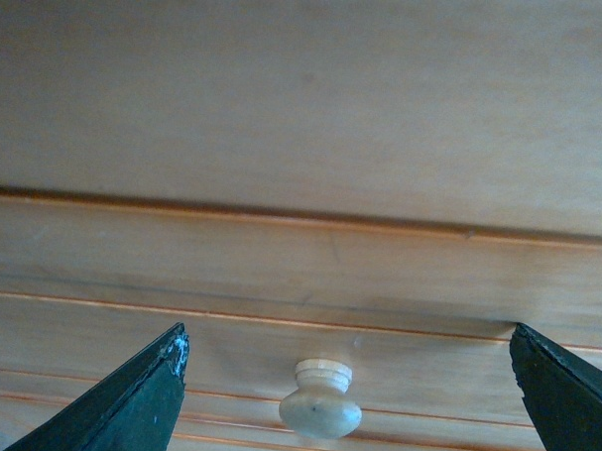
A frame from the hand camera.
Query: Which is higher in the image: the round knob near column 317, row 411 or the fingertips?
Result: the fingertips
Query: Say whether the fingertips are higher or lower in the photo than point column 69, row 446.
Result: higher
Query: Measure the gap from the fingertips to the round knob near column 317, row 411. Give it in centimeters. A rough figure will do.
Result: roughly 3 cm
